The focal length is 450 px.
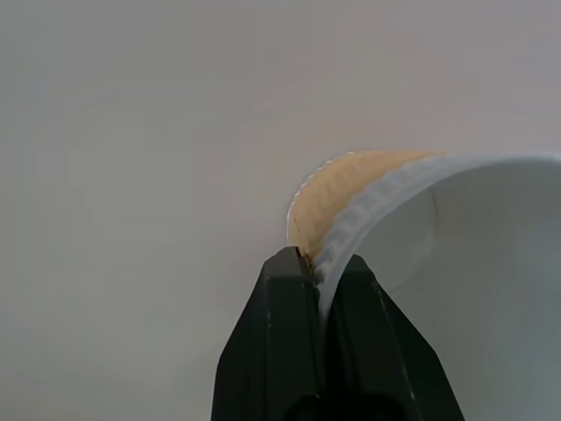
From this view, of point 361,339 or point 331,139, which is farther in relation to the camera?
point 331,139

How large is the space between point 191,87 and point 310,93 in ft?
0.14

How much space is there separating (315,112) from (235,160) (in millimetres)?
35

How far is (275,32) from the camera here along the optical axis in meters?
0.15

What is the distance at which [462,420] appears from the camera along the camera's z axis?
0.193 feet

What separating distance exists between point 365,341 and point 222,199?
0.376 feet

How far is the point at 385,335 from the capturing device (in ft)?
0.21

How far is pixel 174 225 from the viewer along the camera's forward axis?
0.17 metres

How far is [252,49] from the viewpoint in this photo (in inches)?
6.10

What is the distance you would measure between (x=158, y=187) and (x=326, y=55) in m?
0.08

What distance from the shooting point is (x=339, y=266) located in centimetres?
7.4

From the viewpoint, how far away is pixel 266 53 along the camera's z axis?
155mm

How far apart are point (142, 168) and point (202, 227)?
1.26 inches

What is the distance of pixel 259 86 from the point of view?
0.16 metres

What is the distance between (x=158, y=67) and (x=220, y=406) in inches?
5.05

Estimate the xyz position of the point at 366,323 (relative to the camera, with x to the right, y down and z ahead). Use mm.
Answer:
(13, 17, 67)

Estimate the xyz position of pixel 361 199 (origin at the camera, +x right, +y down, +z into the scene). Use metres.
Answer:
(0.017, -0.002, 0.092)

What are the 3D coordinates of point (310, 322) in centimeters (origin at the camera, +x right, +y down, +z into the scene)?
(0.4, 1.6, 6.5)

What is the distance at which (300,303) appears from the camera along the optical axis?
0.07 metres
